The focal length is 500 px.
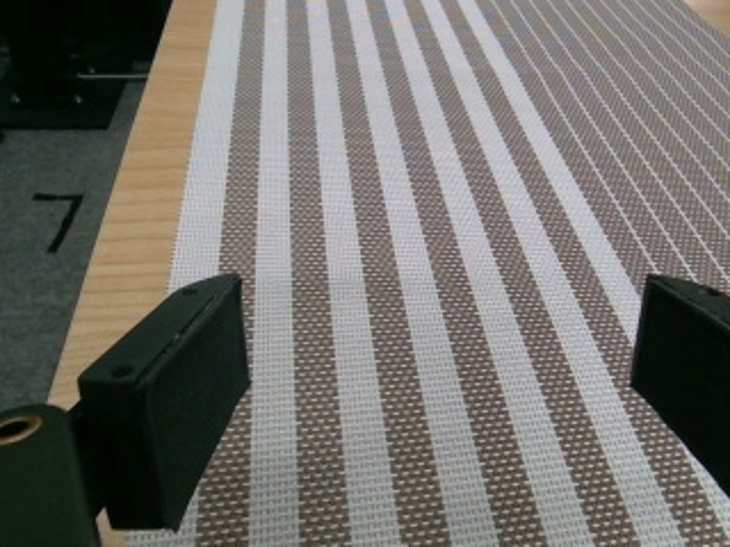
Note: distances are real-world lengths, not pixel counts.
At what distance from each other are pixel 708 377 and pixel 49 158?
137.6 centimetres

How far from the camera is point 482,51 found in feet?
0.84

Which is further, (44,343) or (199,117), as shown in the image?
(44,343)

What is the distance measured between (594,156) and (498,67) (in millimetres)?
75

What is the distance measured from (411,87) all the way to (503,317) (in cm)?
13.0

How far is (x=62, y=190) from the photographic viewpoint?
3.643 feet

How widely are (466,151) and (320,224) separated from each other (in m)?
0.07

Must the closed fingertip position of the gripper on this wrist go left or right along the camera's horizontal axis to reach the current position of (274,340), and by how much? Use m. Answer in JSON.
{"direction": "left", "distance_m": 0.043}

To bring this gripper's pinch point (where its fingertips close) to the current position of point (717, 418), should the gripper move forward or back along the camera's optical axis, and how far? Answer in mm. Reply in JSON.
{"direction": "back", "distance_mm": 40}

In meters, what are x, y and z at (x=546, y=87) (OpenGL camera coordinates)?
(0.089, 0.091, -0.237)

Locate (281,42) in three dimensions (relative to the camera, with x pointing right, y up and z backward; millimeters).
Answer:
(-41, 116, -250)

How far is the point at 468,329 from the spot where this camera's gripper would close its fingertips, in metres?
0.04

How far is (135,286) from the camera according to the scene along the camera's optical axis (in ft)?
0.51

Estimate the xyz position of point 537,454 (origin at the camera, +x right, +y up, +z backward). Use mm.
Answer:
(45, -47, -125)

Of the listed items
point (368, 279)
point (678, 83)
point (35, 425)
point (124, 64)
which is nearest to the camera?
point (35, 425)

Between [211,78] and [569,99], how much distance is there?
0.17 metres

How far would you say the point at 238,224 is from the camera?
171 mm

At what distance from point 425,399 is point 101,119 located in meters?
1.36

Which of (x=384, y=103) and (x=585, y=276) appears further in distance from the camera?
(x=384, y=103)

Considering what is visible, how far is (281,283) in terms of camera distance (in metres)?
0.16

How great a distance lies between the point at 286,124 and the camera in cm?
20.8

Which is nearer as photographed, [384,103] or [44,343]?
[384,103]

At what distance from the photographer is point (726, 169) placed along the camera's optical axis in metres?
0.20

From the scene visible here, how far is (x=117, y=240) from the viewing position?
0.17 metres

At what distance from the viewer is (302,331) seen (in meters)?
0.15

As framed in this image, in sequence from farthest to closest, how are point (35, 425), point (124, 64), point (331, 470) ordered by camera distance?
point (124, 64), point (331, 470), point (35, 425)

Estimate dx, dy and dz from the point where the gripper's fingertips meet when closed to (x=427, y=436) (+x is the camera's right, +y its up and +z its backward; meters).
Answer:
(-0.001, -0.035, -0.015)
